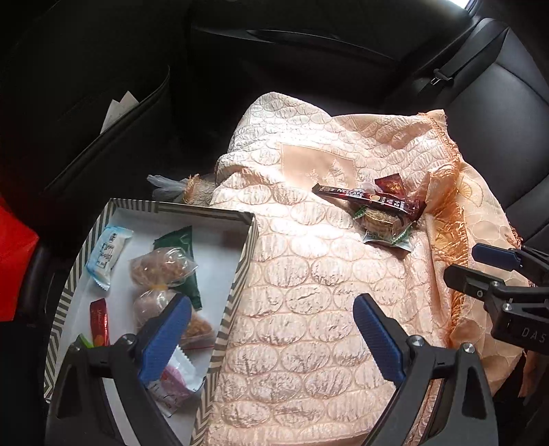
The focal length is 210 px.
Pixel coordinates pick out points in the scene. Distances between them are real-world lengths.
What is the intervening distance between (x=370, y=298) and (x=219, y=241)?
0.165 metres

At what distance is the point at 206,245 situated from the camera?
220mm

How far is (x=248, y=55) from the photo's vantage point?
0.397m

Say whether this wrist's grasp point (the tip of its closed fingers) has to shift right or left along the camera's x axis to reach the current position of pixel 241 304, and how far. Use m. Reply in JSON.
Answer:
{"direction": "left", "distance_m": 0.027}

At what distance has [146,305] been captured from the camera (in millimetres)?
146

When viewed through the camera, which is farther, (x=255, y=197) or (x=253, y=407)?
(x=255, y=197)

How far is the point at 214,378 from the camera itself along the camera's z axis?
135 millimetres

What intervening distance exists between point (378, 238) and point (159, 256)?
239 mm

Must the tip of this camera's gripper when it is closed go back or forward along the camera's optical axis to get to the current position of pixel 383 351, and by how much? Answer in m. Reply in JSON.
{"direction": "back", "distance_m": 0.061}

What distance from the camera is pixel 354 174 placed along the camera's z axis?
1.078 feet

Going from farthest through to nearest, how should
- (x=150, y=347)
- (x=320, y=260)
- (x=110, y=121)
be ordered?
(x=110, y=121) → (x=320, y=260) → (x=150, y=347)

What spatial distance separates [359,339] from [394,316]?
0.157 feet

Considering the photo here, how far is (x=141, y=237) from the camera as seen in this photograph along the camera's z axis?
0.234 meters

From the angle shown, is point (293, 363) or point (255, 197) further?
point (255, 197)

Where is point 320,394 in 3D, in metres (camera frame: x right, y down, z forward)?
(0.043, 0.136, 0.139)

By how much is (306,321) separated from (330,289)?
40 millimetres

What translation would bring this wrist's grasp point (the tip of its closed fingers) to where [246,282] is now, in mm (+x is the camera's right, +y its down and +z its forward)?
(-23, 10, 66)

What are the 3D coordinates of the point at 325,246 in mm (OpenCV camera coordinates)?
(59, 12, 219)

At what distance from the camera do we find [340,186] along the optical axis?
1.033 feet

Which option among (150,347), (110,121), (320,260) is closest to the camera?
(150,347)

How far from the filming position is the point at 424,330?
149mm

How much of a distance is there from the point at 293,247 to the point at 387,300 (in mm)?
116

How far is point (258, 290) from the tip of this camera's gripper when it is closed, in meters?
0.063

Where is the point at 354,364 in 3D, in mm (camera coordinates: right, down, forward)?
(76, 117, 154)

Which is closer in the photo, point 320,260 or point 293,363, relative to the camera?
point 293,363

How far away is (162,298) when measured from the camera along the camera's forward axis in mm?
153

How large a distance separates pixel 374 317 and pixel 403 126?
37.2 cm
